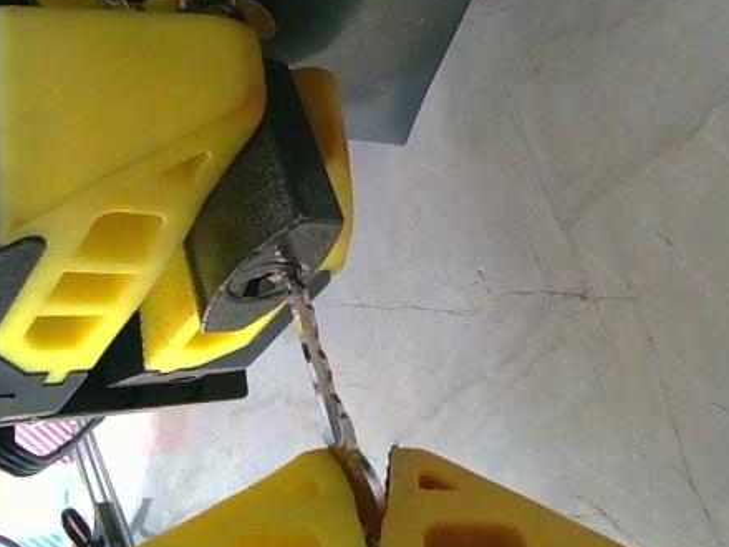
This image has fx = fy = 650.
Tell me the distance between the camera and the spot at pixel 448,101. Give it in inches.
approximately 7.5 inches
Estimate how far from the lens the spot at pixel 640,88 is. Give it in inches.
approximately 5.3 inches
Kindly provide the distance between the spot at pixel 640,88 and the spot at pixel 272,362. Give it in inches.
approximately 8.0 inches
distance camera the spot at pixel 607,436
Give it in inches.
approximately 5.5 inches
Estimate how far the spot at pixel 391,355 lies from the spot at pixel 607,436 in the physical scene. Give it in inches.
approximately 3.3 inches
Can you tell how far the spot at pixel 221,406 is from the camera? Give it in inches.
approximately 13.7 inches
